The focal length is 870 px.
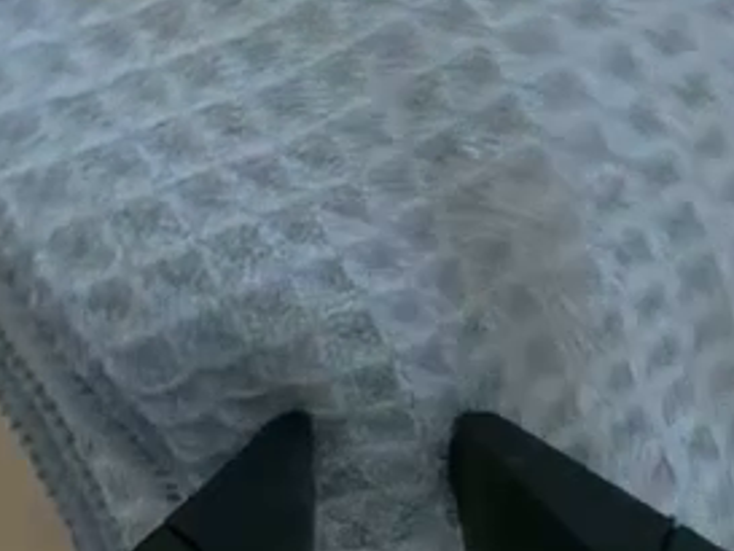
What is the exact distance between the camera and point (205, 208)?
0.098 m

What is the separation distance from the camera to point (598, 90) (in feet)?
0.347

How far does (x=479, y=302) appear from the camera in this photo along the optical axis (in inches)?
4.10

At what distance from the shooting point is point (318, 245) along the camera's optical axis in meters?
0.100

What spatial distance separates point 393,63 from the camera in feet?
0.333

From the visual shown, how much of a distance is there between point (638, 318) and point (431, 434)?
0.029 m

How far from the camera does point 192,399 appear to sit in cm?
10.0

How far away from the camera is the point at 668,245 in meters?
0.108

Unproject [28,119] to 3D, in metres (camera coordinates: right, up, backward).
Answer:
(-0.038, 0.017, -0.095)

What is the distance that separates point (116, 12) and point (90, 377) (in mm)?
42

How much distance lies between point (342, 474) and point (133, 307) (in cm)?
3.2

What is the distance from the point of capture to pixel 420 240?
0.102 metres

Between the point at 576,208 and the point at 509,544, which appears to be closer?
the point at 509,544

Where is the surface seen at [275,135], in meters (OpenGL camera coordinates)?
(-0.011, 0.016, -0.099)

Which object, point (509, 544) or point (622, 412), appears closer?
point (509, 544)

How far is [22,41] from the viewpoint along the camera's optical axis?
0.313 ft

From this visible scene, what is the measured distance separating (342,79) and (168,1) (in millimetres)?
22

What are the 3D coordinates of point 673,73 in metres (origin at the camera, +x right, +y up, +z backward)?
(0.036, 0.024, -0.108)

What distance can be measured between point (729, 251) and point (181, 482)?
7.2cm

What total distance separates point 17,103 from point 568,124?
63mm
